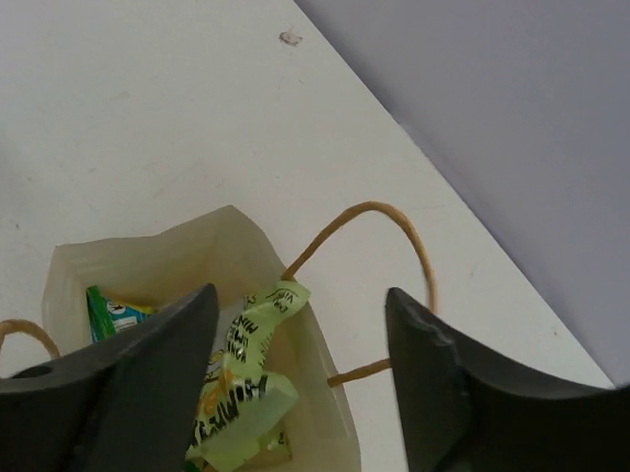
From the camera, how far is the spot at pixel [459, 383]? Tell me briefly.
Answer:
75 millimeters or so.
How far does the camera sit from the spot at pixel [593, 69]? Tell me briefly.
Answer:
Roughly 391 millimeters from the viewpoint.
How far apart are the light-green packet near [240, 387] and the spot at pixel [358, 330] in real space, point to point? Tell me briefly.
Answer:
approx 254 millimeters
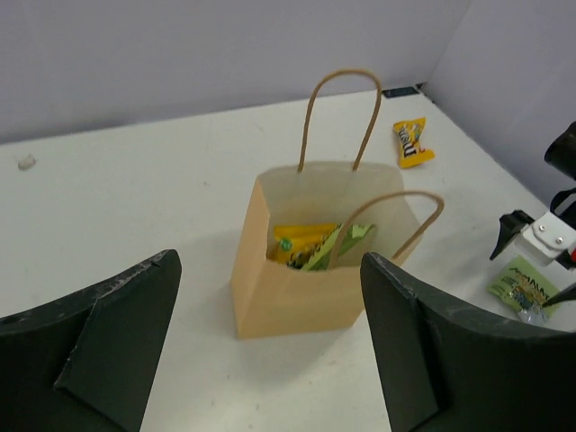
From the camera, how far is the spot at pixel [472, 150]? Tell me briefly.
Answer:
746 millimeters or so.
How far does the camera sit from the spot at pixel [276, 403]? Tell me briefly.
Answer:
Roughly 388 millimeters from the viewpoint.
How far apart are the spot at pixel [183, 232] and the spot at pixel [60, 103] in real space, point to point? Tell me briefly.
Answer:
approx 292 millimeters
